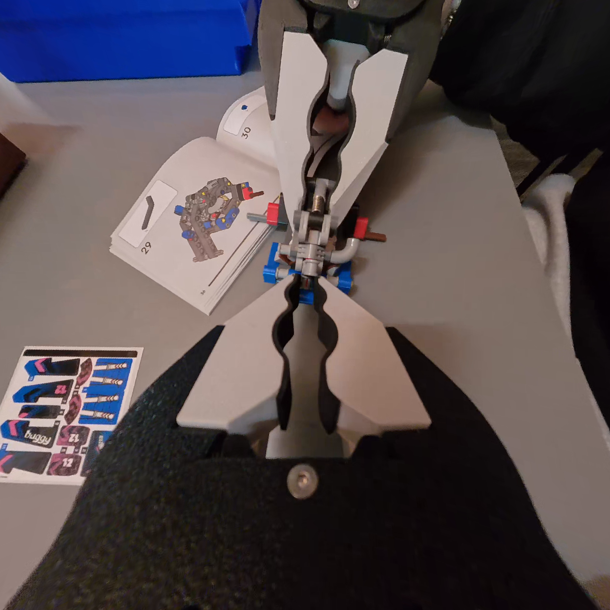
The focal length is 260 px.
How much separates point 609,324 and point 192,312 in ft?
0.950

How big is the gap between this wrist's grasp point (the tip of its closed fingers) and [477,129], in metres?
0.223

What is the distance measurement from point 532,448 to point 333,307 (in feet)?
0.468

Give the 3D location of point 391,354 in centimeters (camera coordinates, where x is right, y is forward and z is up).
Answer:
(2.9, 8.5, -1.6)

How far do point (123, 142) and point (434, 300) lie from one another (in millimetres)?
312

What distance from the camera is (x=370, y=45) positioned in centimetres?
13.7

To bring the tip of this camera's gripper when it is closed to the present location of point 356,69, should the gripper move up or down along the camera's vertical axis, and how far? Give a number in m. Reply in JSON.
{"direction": "up", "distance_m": 0.109}

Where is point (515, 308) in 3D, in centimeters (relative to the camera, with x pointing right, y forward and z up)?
(14.0, 17.0, -0.2)

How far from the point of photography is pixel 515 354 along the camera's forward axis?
160 millimetres

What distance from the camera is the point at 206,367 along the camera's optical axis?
79 millimetres

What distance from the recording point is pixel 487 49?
18.9cm

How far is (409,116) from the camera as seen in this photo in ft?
0.782

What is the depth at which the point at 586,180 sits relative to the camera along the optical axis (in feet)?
0.786

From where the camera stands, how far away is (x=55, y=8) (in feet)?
0.740

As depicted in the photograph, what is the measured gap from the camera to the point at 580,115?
0.210 meters

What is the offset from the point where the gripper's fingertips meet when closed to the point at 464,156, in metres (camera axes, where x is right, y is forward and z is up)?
(0.137, 0.066, 0.113)

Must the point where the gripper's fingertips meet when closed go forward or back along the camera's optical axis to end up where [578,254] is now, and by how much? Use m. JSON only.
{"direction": "forward", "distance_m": 0.063}

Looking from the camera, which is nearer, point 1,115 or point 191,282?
point 191,282

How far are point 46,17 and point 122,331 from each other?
30.4 centimetres

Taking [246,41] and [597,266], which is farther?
[246,41]

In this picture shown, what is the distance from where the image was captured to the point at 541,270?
0.178 m

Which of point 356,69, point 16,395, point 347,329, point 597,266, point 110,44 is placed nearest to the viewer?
point 347,329

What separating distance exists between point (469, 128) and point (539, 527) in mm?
289

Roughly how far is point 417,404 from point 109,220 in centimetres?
26.1

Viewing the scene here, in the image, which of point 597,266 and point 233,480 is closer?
point 233,480

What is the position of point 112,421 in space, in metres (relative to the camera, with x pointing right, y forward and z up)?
(-0.119, 0.158, -0.072)

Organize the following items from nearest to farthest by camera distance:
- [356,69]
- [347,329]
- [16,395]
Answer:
[347,329]
[356,69]
[16,395]
